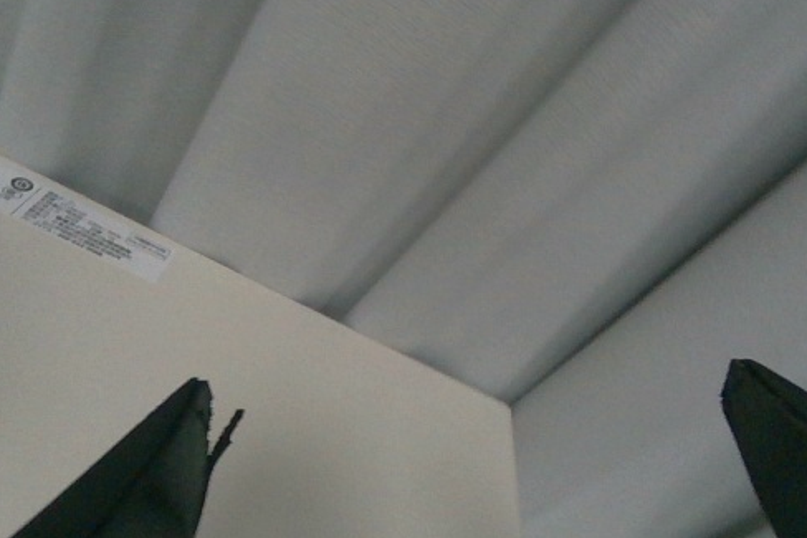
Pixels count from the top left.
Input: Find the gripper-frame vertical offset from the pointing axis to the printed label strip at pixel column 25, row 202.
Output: down by 5.4 centimeters
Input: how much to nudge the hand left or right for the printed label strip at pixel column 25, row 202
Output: left by 15.8 centimeters
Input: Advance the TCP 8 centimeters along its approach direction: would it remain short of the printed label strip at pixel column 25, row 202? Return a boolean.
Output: true
